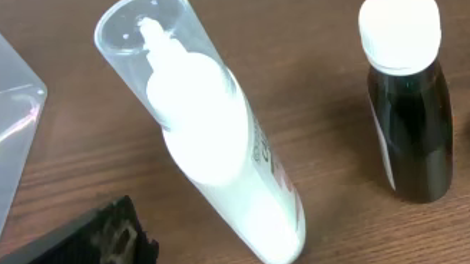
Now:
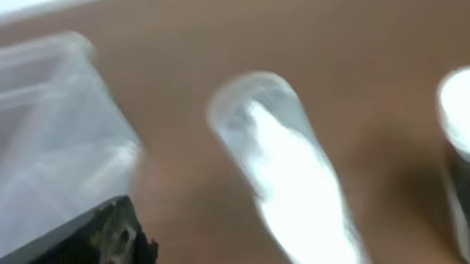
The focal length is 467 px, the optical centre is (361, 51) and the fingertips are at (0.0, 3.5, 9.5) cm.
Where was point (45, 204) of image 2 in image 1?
out of view
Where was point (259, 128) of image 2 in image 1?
[148, 47]
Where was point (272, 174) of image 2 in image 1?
[168, 98]
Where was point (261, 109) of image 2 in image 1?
[154, 27]
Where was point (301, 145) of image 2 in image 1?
[201, 67]
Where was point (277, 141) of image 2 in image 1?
[172, 60]
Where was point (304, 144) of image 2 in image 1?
[205, 66]
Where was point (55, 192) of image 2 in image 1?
out of view
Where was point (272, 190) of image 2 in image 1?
[171, 116]
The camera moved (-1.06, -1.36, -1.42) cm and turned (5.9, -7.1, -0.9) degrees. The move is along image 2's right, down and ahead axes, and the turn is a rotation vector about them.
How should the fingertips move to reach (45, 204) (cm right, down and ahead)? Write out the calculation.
Match in image 1: out of view, so can't triangulate
Depth ≈ 25.5 cm
Right of the camera ≈ -17.5 cm
Down from the camera ≈ 8.5 cm
Offset = (right, down, depth) − fingertips = (-17.5, 8.5, 25.5) − (0.0, 3.5, 9.5) = (-17.5, 5.0, 16.0) cm
Would closing now pinch that exact spot? no
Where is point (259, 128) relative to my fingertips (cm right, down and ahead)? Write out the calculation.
Match in image 1: (148, 47)
Lens distortion: small
Corrected for the turn = (148, 47) rotated by (-5.9, 7.1, 0.9) degrees = (214, 92)
Disparity in x = 214 − 259 = -45 px
Pixels from centre = 214 − 361 = -147 px
Depth = (focal length × move right − pixels from centre × move ahead) / disparity = (467 × (-1.06) − (-147) × (-1.42)) / (-45) = (-495.02 − 208.74) / (-45) = -703.76 / (-45) = 15.6 cm
Right of the camera = (x − centre x) × depth / focal length = (259 − 361) × 15.6 / 467 = -3.4 cm
Down from the camera = (y − centre y) × depth / focal length = (128 − 51) × 15.6 / 467 = 2.6 cm
Offset = (right, down, depth) − fingertips = (-3.4, 2.6, 15.6) − (0.0, 3.5, 9.5) = (-3.4, -0.9, 6.1) cm
Would closing now pinch that exact spot? no
